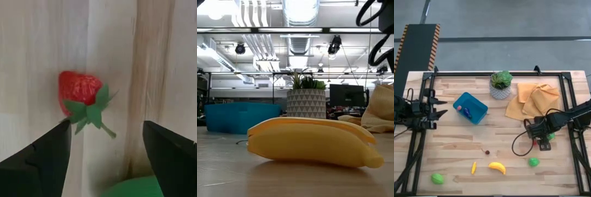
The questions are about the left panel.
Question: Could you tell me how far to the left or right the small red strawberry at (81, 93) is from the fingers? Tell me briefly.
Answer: Best guess: 0.02 m to the left.

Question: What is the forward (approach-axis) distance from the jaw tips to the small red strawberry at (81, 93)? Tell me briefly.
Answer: The small red strawberry at (81, 93): 0.01 m.

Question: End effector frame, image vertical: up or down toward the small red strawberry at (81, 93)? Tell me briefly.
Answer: Should be up.

